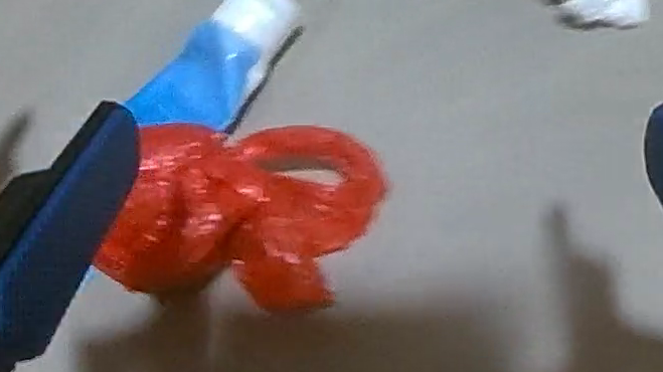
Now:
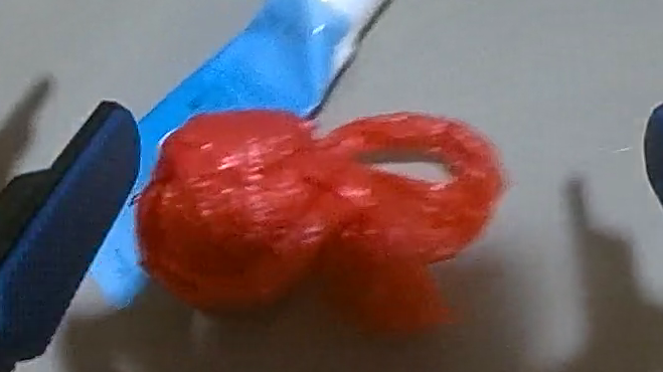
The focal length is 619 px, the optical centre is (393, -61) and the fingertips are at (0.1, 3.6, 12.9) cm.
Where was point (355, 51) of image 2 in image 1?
[266, 76]
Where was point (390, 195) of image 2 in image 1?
[285, 194]
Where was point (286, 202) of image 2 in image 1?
[190, 196]
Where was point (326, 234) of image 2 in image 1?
[226, 224]
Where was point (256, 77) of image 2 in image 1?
[183, 99]
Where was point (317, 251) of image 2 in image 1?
[220, 239]
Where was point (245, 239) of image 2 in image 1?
[158, 226]
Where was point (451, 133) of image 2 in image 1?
[339, 142]
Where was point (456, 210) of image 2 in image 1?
[342, 209]
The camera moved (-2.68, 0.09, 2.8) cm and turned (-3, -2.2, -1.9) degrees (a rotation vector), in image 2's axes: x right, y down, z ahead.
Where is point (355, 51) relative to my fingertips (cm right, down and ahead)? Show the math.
Same point in image 1: (266, 76)
Lens distortion: small
Without the rotation = (266, 76) rotated by (3, 2.2, 1.9) degrees = (288, 38)
Shift in x = 288 - 355 = -67 px
Pixels from centre = 288 - 393 = -105 px
Depth = (focal length * move right - pixels from centre * move ahead) / shift = (619 * (-2.68) - (-105) * 2.8) / (-67) = (-1658.92 - (-294)) / (-67) = -1364.92 / (-67) = 20.4 cm
Right of the camera = (x - centre x) * depth / focal length = (355 - 393) * 20.4 / 619 = -1.3 cm
Down from the camera = (y - centre y) * depth / focal length = (51 - (-61)) * 20.4 / 619 = 3.7 cm
Offset = (right, down, depth) - fingertips = (-1.3, 3.7, 20.4) - (0.1, 3.6, 12.9) = (-1.4, 0.1, 7.5) cm
Is that point where the fingertips would close? no
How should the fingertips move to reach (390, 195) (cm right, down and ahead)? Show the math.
Same point in image 1: (285, 194)
Lens distortion: too large to triangulate
Depth ~ 13.6 cm
Right of the camera ~ -0.1 cm
Down from the camera ~ 6.0 cm
Offset = (right, down, depth) - fingertips = (-0.1, 6.0, 13.6) - (0.1, 3.6, 12.9) = (-0.2, 2.4, 0.7) cm
Is that point where the fingertips would close? no
